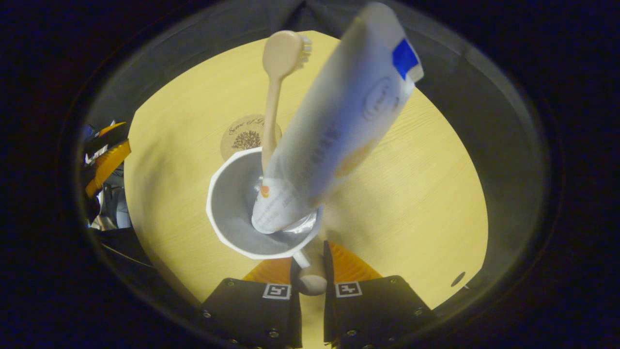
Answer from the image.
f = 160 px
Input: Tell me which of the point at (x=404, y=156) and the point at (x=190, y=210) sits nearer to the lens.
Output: point at (x=190, y=210)
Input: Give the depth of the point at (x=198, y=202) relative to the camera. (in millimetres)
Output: 182
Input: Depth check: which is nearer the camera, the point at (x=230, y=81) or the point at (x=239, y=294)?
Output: point at (x=239, y=294)
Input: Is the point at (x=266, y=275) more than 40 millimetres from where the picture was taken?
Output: yes
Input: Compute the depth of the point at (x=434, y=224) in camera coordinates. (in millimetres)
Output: 186
